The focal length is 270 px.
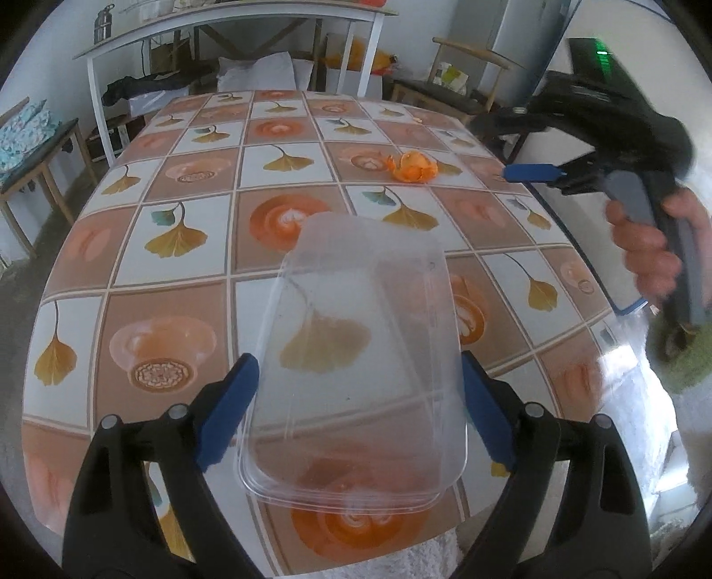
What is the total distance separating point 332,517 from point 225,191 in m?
0.257

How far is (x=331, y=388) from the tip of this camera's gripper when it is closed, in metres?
0.025

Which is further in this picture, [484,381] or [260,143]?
[260,143]

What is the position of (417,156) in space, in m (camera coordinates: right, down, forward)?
(0.066, -0.140, 0.274)

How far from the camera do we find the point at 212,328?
0.470 feet

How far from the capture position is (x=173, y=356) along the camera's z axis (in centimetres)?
12.6

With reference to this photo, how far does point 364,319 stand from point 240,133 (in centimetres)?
30.2

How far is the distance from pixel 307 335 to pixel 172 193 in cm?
19.7

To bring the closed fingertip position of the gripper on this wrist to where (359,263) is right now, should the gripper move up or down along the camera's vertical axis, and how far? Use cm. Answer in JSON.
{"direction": "up", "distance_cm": 4.8}

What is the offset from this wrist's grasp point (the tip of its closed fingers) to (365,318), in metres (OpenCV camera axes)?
(0.005, -0.013, 0.036)

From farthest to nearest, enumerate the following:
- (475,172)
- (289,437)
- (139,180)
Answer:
1. (475,172)
2. (139,180)
3. (289,437)

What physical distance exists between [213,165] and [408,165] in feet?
0.689

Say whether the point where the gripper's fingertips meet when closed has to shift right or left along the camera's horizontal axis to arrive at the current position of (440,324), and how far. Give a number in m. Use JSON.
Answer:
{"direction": "right", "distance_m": 0.055}

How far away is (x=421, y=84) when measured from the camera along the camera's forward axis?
1058 millimetres

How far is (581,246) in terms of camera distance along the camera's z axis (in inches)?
46.67

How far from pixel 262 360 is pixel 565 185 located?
286mm

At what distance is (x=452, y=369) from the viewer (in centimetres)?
15.4

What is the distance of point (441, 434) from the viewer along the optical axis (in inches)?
5.03

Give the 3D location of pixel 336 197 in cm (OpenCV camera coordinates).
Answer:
(-1.9, -7.7, 23.8)

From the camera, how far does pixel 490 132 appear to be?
14.9cm

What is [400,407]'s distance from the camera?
13.5 cm

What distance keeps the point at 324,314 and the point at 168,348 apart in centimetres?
9.8

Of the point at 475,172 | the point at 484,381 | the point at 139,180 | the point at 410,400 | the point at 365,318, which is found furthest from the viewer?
the point at 475,172

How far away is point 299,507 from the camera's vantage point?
94 mm

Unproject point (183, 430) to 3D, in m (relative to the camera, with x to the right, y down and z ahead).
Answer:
(-0.052, 0.044, 0.061)

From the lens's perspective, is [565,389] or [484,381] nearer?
[484,381]

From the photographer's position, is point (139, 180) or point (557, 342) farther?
point (139, 180)
